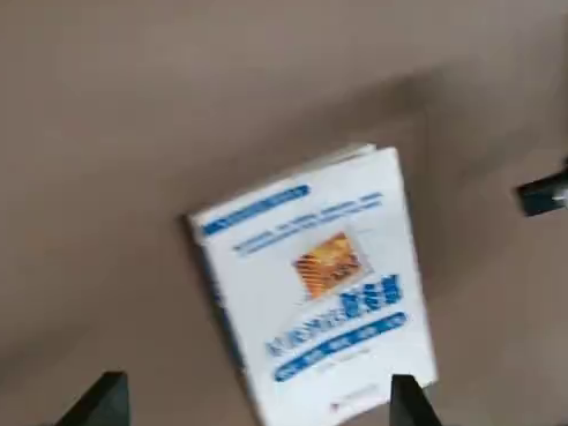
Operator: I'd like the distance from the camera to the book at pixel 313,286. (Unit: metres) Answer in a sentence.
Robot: It's about 0.353 m away.
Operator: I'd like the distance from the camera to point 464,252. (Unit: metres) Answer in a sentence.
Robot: It's about 0.518 m away.
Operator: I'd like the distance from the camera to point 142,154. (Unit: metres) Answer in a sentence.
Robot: It's about 0.306 m away.
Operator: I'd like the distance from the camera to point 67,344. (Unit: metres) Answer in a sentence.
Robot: It's about 0.293 m away.
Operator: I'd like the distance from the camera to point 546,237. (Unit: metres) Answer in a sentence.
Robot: It's about 0.614 m away.
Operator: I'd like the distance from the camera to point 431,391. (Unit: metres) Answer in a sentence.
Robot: It's about 0.519 m away.
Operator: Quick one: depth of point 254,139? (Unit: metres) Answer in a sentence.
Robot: I'd say 0.351 m.
